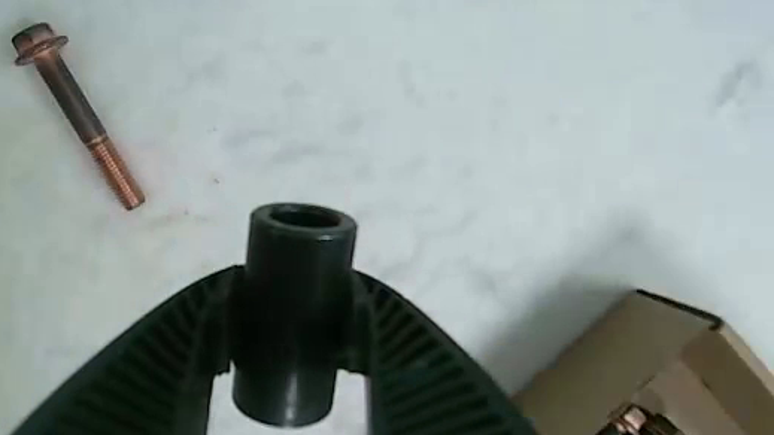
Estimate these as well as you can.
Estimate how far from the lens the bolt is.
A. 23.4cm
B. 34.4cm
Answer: A
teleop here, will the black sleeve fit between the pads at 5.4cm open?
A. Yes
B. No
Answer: A
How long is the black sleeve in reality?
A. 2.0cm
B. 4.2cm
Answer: B
